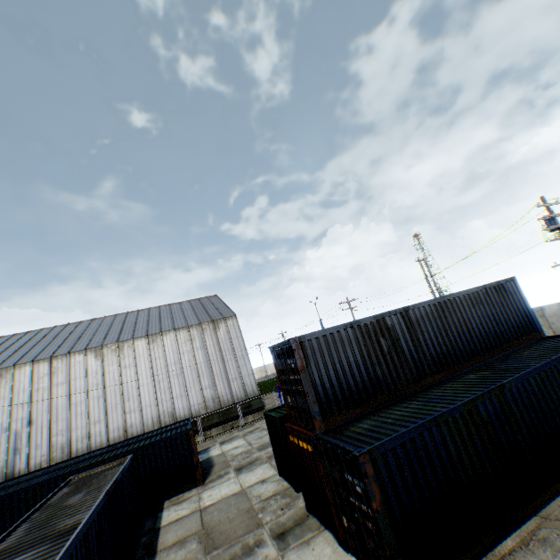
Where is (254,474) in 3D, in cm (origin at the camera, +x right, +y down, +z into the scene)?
(-136, 1039, 1503)

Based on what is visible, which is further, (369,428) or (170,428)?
(170,428)

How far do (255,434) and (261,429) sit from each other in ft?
3.99

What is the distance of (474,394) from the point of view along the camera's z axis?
8.52 m

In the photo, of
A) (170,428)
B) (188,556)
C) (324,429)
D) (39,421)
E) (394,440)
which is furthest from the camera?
(39,421)

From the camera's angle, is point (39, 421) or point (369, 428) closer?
point (369, 428)

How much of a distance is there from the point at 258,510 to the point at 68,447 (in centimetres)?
2270

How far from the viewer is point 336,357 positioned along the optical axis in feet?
32.3

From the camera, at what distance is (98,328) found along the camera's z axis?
35.3m

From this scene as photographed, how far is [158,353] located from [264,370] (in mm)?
51329

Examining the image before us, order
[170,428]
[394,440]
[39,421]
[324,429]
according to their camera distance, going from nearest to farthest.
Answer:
[394,440], [324,429], [170,428], [39,421]

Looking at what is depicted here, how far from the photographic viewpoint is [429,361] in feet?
35.9

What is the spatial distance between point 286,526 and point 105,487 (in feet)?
21.3

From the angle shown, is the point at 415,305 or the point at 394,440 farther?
the point at 415,305

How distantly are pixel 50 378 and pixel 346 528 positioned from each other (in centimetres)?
3048

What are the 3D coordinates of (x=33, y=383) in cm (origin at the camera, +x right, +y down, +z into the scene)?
(-2304, 979, 2649)

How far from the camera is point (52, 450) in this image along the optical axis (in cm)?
2428

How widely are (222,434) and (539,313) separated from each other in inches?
1077

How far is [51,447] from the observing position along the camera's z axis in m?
24.4

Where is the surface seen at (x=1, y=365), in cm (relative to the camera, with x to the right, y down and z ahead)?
(-2675, 835, 2721)

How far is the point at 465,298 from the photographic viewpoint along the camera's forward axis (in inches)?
496

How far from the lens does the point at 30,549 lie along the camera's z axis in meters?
6.74

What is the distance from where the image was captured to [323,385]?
30.8 feet
